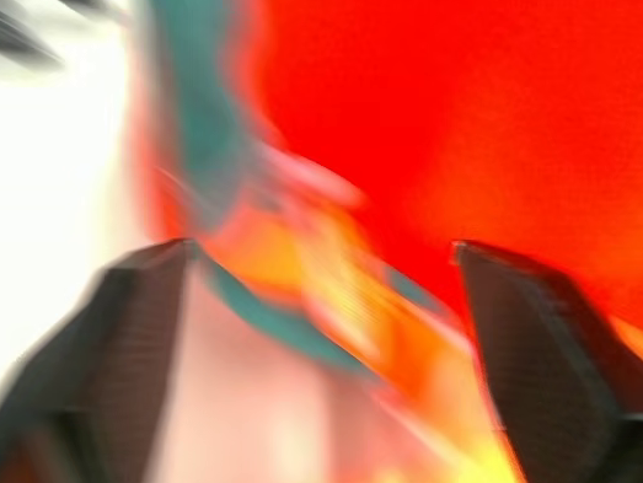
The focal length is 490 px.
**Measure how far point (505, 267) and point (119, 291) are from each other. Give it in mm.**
62 mm

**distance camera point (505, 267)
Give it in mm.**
83 mm

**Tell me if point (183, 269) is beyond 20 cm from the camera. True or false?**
False

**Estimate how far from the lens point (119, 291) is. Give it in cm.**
7.1 cm

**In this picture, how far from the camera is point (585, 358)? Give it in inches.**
2.5 in

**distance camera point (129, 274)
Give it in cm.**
7.5 cm

